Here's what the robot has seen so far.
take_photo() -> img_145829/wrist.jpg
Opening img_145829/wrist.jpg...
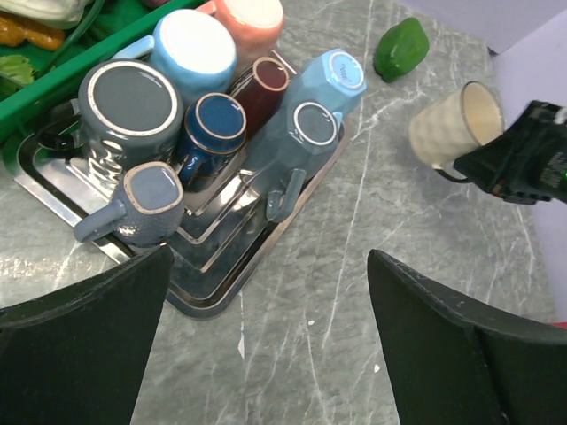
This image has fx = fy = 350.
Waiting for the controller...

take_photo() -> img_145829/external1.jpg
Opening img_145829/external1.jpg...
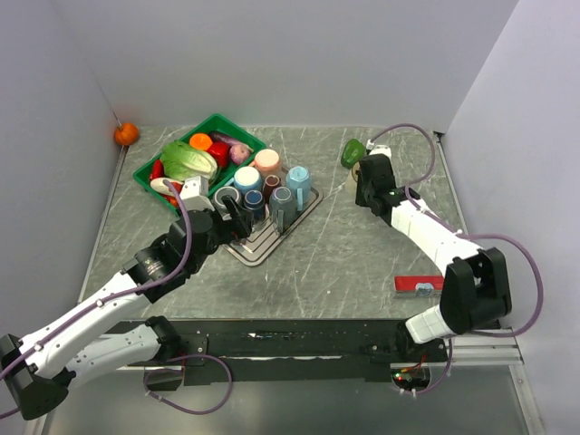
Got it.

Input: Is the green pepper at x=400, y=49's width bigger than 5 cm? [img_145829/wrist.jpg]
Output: yep
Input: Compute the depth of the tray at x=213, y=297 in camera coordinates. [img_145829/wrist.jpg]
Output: 36.0 cm
